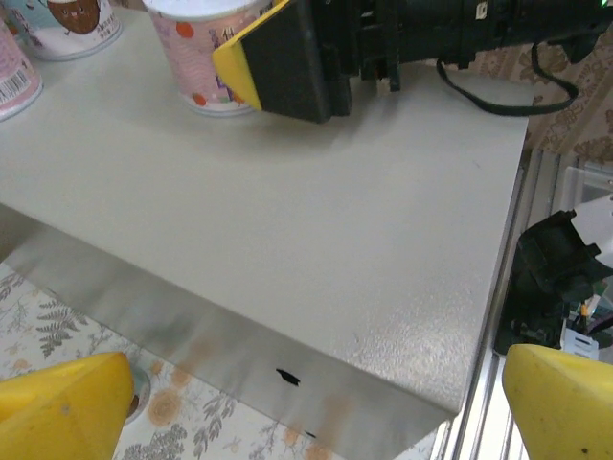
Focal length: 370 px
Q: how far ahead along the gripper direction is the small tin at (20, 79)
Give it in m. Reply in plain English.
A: Roughly 0.198 m ahead of the tips.
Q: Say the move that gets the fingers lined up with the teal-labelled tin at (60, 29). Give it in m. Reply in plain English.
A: That's 0.187 m left and 0.086 m up.
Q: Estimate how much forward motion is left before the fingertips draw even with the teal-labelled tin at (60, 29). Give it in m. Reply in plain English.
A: Still 0.241 m.
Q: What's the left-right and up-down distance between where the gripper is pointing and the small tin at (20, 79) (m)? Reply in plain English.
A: Correction is 0.197 m left and 0.055 m up.
